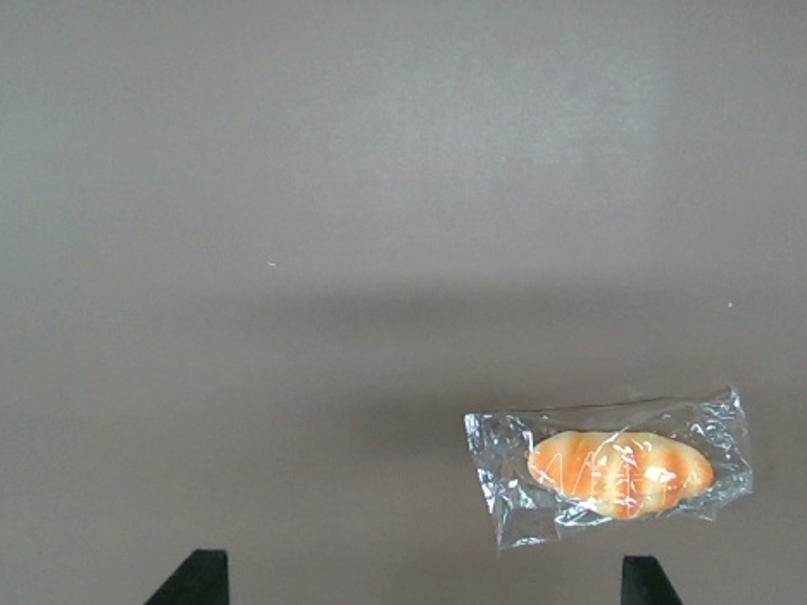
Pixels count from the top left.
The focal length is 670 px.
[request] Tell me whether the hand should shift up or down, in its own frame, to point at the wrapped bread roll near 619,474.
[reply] down
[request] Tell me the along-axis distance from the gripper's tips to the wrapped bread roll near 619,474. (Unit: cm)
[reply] 29.4cm
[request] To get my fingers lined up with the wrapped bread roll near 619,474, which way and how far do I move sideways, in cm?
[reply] 12.1cm to the right
